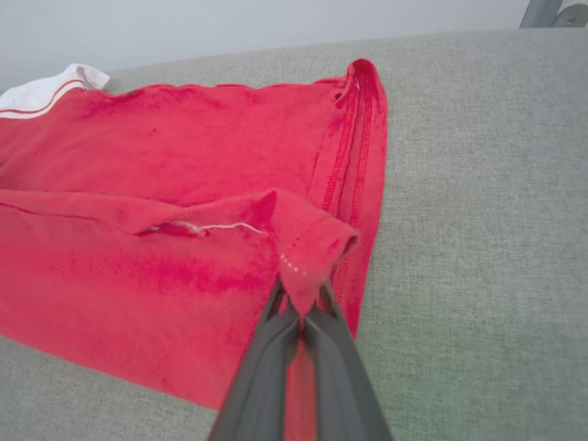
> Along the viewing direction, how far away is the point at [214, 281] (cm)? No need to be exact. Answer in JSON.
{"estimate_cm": 17}
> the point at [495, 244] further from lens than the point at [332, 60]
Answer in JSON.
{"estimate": false}
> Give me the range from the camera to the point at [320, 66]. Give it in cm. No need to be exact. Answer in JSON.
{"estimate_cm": 26}
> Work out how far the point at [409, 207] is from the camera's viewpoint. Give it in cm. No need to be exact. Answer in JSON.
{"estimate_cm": 18}
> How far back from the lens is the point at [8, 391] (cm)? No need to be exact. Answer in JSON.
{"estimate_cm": 18}
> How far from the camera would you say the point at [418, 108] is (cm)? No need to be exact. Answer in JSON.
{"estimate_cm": 22}
